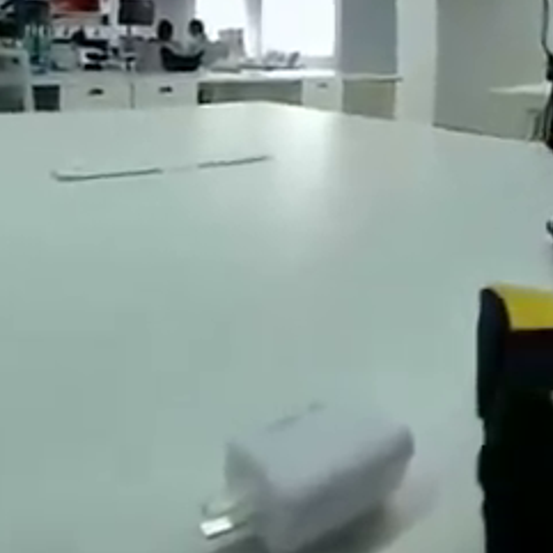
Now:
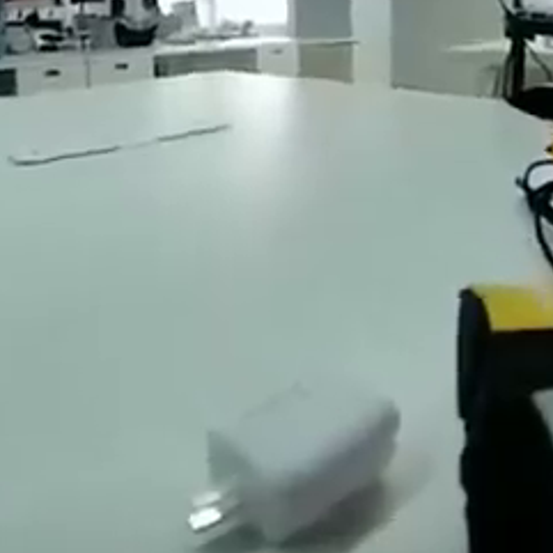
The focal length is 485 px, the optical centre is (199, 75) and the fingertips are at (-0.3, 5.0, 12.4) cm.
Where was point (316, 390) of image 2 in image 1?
[333, 408]
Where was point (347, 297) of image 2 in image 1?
[373, 329]
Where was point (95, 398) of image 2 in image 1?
[114, 410]
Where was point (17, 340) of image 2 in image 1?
[39, 351]
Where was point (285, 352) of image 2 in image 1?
[308, 377]
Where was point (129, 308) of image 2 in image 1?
[158, 329]
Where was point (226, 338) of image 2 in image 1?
[251, 362]
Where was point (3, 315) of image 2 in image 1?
[23, 324]
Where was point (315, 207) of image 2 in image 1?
[351, 242]
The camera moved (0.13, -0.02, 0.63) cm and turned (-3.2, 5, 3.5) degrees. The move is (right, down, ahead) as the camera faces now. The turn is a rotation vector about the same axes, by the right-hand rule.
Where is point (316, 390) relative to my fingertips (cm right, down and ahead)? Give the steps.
Same point in image 1: (333, 408)
Lens distortion: too large to triangulate
Depth by eye ≈ 11.8 cm
Right of the camera ≈ 3.4 cm
Down from the camera ≈ 9.3 cm
From the fingertips = (right, down, depth) − fingertips = (3.4, 9.3, 11.8) − (-0.3, 5.0, 12.4) = (3.7, 4.3, -0.6) cm
If I closed now, would that point be between the fingertips? no
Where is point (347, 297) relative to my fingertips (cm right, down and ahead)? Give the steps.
Same point in image 1: (373, 329)
Lens distortion: too large to triangulate
Depth by eye ≈ 22.9 cm
Right of the camera ≈ 7.9 cm
Down from the camera ≈ 11.7 cm
From the fingertips = (right, down, depth) − fingertips = (7.9, 11.7, 22.9) − (-0.3, 5.0, 12.4) = (8.2, 6.7, 10.5) cm
If I closed now, would that point be between the fingertips? no
